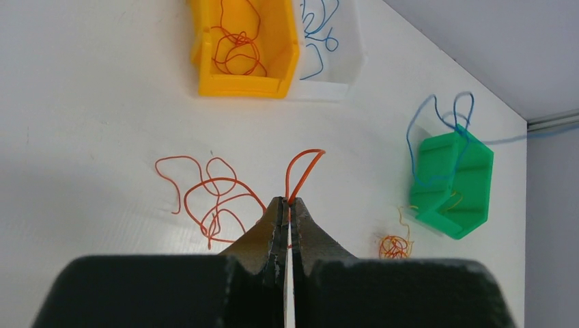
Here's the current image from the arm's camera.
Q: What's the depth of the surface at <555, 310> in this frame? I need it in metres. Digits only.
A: 0.697
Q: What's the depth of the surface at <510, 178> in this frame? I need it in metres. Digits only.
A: 0.742
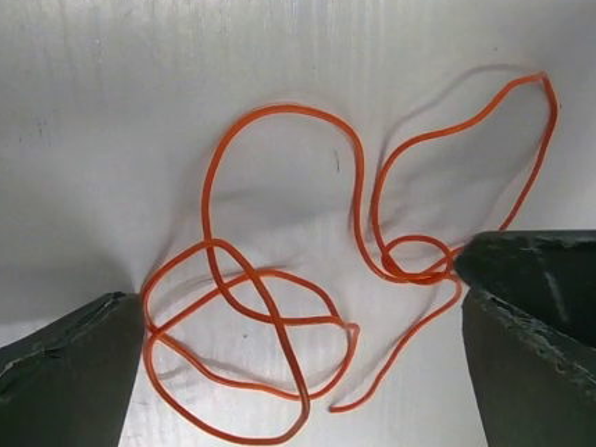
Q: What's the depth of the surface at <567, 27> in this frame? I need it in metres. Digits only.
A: 0.192
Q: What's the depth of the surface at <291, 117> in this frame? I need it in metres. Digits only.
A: 0.156
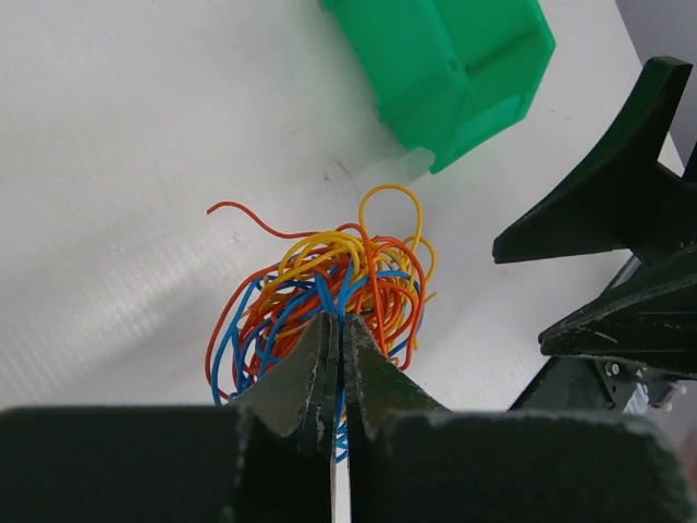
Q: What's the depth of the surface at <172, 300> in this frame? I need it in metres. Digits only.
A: 0.264
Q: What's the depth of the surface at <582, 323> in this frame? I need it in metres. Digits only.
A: 0.193
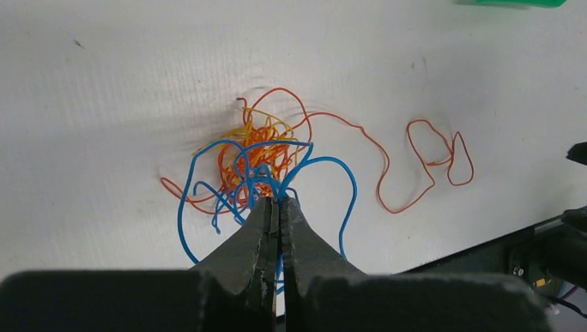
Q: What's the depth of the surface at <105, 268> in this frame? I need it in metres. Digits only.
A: 0.303
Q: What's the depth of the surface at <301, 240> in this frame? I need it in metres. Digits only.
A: 0.096
